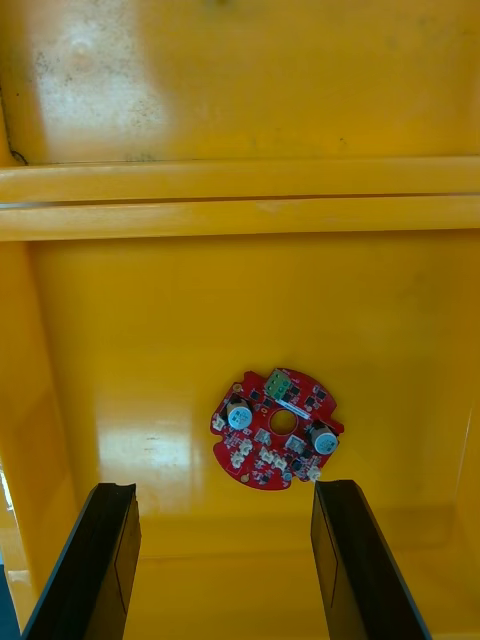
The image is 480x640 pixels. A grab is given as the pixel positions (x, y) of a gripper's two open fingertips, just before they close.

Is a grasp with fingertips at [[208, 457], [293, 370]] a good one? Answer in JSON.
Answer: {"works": true}

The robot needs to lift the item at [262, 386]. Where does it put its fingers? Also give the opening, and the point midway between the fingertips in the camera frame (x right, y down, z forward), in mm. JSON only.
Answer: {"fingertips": [[212, 460], [297, 374]], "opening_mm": 90, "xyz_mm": [16, 76, 276]}

